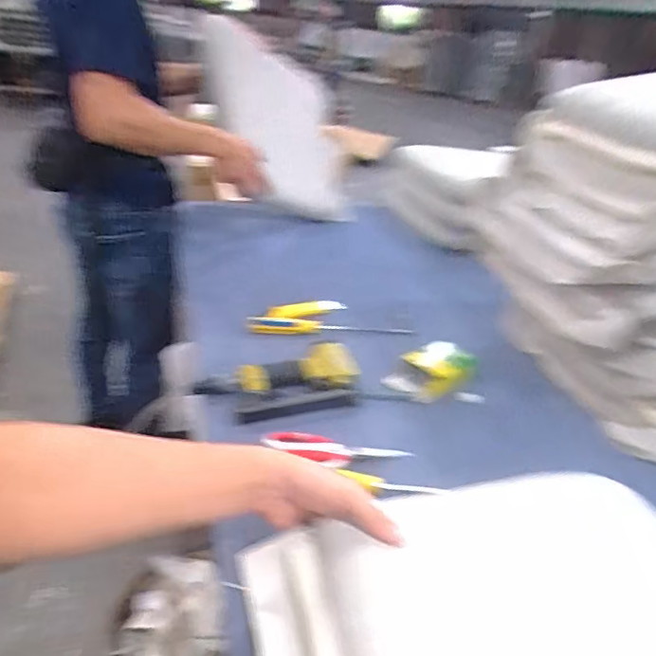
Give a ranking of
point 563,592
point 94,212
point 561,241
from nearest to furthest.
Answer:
point 563,592
point 561,241
point 94,212

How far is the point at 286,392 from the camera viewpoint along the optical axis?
2.709ft

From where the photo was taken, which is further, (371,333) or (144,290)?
(144,290)

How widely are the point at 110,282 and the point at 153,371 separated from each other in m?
0.322

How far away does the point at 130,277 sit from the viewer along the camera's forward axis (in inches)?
54.91

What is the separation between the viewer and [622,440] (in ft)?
2.708

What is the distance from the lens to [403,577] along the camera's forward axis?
18.75 inches

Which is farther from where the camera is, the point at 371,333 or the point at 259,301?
the point at 259,301

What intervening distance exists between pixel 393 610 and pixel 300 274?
96.2cm

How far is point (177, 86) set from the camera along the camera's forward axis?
1596mm

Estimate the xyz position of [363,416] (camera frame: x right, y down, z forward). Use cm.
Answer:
(5.4, 13.5, 81.3)

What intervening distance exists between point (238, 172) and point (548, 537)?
39.64 inches

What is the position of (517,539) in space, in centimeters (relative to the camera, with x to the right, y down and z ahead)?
(18.4, 20.6, 51.8)

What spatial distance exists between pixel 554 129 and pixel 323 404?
26.54 inches

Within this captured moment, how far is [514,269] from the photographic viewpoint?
1059mm

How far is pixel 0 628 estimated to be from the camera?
126.5cm

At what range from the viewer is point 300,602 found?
1.666 feet

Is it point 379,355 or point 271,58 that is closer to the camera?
point 379,355

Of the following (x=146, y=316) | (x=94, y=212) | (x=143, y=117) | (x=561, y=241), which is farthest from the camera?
(x=146, y=316)

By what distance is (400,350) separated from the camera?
103.9cm

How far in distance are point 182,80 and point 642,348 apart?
140.6 cm

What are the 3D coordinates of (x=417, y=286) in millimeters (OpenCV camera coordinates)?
(220, -101, 1307)

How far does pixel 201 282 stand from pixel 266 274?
0.584ft
